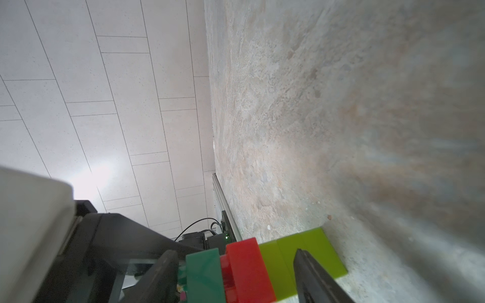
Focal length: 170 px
**How far from the tips of my gripper is the lime-green block at (319, 246) (inches)? Return JSON.**
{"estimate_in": 2.6}

